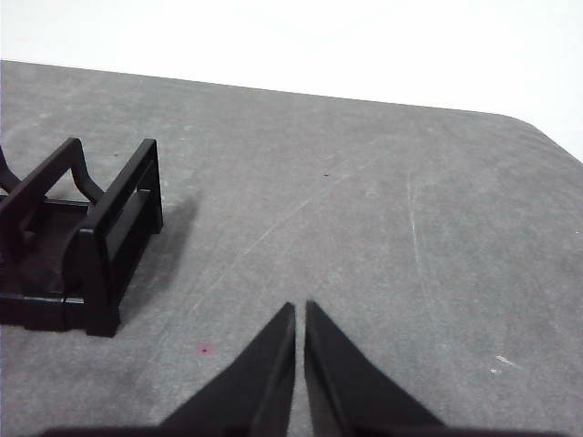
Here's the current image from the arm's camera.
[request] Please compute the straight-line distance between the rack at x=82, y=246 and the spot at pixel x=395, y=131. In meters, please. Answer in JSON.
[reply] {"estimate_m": 0.482}
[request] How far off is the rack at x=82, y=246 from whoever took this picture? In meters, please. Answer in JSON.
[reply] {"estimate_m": 0.212}
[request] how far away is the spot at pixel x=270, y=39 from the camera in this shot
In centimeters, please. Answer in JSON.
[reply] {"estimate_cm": 64.5}
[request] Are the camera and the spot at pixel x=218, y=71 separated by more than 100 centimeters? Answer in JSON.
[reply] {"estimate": false}
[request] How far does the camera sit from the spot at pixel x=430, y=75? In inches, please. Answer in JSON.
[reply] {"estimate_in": 26.6}
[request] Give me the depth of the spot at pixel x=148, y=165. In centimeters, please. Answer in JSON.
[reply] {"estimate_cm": 29.2}
